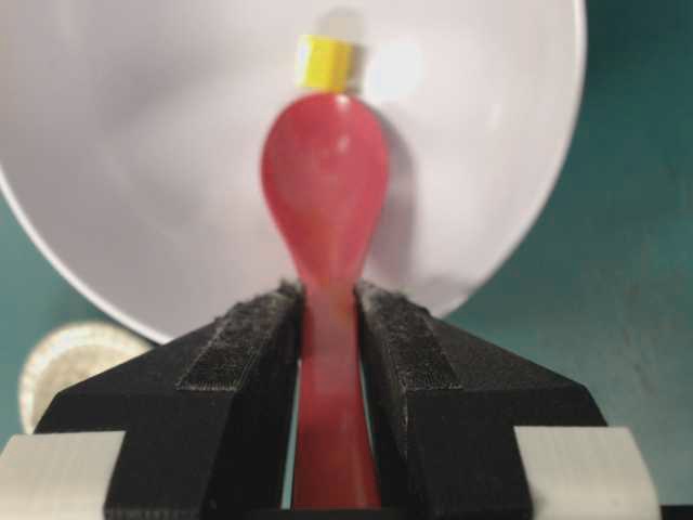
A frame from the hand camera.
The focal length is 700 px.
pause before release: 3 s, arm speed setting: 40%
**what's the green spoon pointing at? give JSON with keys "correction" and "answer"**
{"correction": "the spoon is red, not green", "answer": "a small yellow block in the bowl"}

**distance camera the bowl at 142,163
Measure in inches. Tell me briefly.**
Relative to the camera, the bowl at 142,163 sits at a depth of 8.4 inches.

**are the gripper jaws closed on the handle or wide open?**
The jaws are closed around the handle.

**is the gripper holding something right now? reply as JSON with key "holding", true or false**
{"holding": true}

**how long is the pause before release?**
3 s

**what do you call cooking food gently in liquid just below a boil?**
simmering

